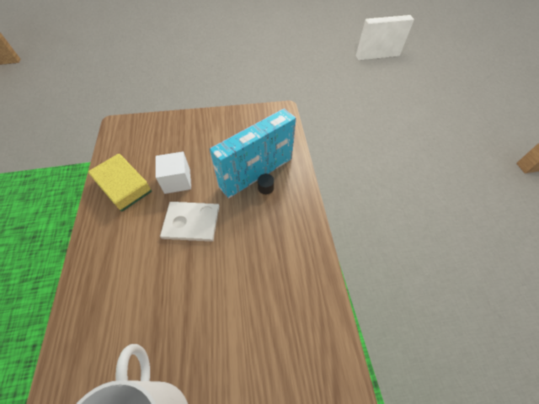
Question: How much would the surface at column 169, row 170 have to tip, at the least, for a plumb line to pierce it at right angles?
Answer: Around 1 degree

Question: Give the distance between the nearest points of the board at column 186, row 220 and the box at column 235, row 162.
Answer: Around 0.8 inches

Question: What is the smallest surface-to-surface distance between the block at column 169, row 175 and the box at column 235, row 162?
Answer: Around 1.9 inches

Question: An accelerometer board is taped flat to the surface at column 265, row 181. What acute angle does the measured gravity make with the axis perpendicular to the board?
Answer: Around 0 degrees

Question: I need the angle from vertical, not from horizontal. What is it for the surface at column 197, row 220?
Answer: Around 89 degrees

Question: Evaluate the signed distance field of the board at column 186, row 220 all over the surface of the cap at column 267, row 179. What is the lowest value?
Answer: Around 2.9 inches

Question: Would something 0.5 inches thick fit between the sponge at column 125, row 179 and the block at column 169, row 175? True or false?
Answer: True

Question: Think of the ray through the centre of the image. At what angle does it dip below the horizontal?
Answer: Around 57 degrees

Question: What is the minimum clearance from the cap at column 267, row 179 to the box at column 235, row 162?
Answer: Around 0.3 inches

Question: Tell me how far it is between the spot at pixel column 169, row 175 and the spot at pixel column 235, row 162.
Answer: Around 4.6 inches

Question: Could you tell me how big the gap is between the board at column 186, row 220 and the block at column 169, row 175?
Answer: Around 1.0 inches

